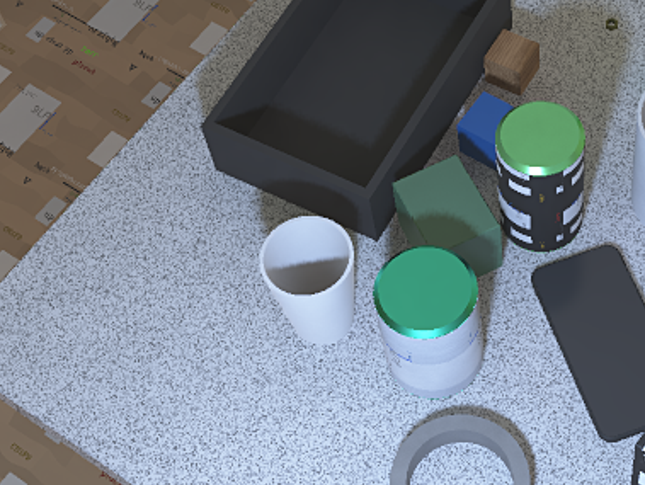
(1) From this vantage point, how far off is the point at (519, 472)?
Solution: 107.9 centimetres.
(2) From this vantage point, how far off is the point at (490, 51)?
Solution: 125.2 centimetres.
(3) From this vantage point, how far off is the block near (450, 215)?
Solution: 114.3 centimetres.
